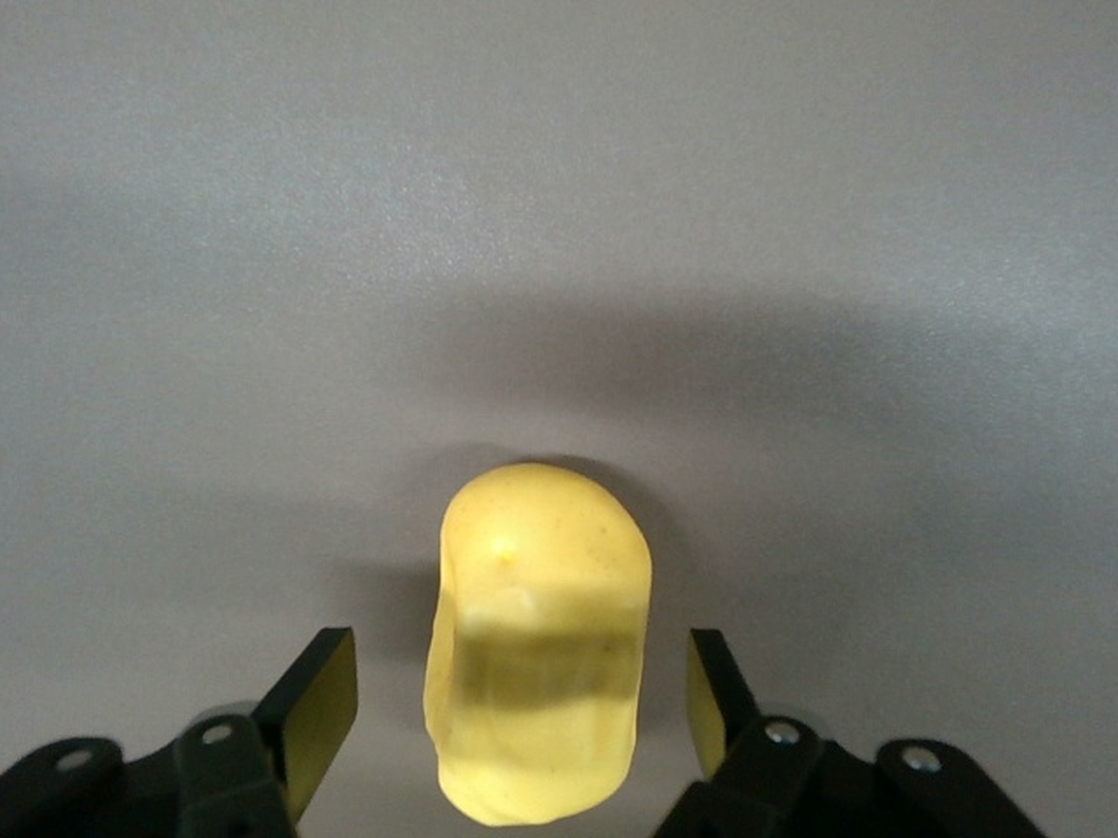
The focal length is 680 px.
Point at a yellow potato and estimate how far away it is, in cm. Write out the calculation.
Position in the image: (542, 618)
Edge pixels: (433, 636), (642, 657)
Apparent span = sqrt((642 - 433)**2 + (657 - 636)**2) = 210 px
Real span ~ 4.6 cm
Distance = focal length * real span / apparent span = 680 * 4.6 / 210 = 14.9 cm
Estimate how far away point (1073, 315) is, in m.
0.16
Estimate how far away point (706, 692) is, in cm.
13.1
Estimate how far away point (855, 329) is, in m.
0.17
